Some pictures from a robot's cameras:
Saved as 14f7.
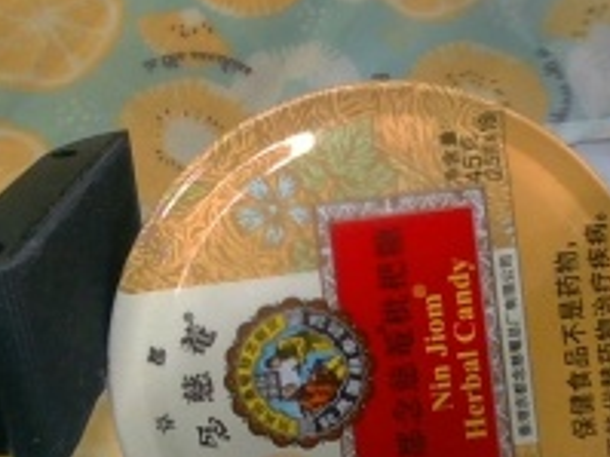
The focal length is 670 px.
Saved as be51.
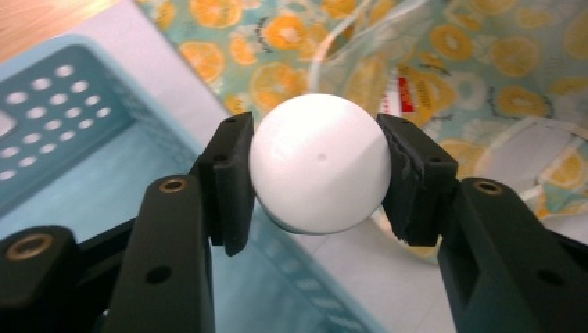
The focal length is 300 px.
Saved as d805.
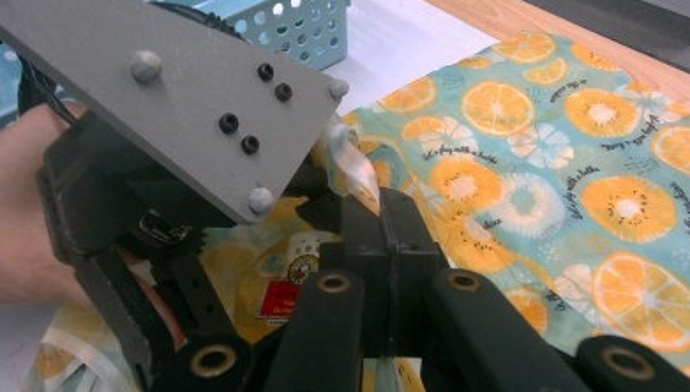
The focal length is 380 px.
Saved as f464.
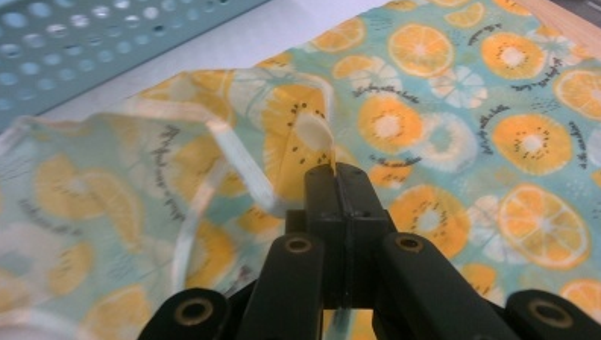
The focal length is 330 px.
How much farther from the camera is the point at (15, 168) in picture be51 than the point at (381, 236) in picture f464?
12.2 centimeters
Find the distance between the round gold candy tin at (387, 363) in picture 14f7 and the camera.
approximately 7.1 centimeters
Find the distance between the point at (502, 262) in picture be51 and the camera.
approximately 5.2 centimeters
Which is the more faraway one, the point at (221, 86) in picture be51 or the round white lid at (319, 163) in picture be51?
the point at (221, 86) in picture be51
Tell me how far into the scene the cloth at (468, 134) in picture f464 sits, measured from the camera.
approximately 21.9 centimeters
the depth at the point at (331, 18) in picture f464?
approximately 28.6 centimeters
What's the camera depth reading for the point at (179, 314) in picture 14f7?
approximately 7.1 centimeters
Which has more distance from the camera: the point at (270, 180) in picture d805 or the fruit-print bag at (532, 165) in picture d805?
the fruit-print bag at (532, 165) in picture d805
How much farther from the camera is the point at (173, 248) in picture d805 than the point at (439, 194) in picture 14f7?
5.8 centimeters
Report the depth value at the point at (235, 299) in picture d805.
approximately 19.5 centimeters
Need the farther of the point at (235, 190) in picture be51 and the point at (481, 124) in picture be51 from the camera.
the point at (481, 124) in picture be51
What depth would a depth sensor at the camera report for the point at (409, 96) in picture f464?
approximately 23.7 centimeters
